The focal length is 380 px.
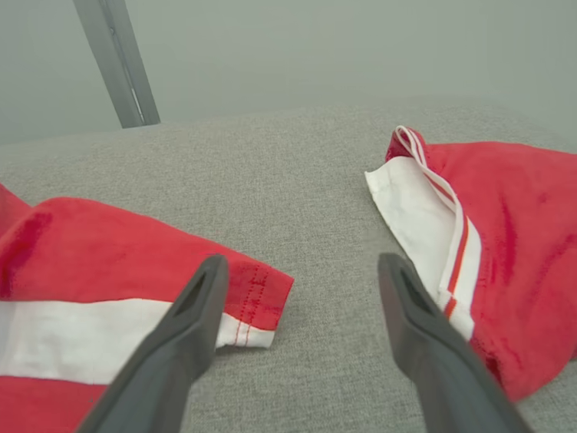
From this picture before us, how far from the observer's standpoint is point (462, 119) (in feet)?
1.22

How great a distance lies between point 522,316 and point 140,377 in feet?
0.53

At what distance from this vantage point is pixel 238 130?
0.38 metres

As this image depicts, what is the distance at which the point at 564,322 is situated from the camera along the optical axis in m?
0.16

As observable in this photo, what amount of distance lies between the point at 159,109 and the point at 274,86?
0.710 ft

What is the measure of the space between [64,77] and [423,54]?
628mm

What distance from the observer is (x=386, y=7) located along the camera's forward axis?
25.26 inches

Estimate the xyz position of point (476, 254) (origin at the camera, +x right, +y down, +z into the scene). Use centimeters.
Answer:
(9.4, 1.9, 18.9)

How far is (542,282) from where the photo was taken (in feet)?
0.57

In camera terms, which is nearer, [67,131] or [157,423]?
[157,423]

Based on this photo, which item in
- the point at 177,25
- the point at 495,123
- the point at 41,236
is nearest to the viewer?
the point at 41,236

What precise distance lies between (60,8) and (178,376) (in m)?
0.71

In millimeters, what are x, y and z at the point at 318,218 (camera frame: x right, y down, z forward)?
(20, 1, 250)

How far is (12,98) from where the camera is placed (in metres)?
0.66

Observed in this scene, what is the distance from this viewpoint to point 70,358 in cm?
15.9

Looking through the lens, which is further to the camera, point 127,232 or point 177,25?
point 177,25

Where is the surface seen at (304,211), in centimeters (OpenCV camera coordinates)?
(1.1, -0.3, 25.6)

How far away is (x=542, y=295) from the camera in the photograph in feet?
0.56

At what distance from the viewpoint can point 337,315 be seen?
19.1 centimetres

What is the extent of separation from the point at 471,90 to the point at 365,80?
207 millimetres

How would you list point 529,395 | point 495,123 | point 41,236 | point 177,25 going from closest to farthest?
1. point 529,395
2. point 41,236
3. point 495,123
4. point 177,25

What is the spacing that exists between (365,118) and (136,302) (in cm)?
29.4
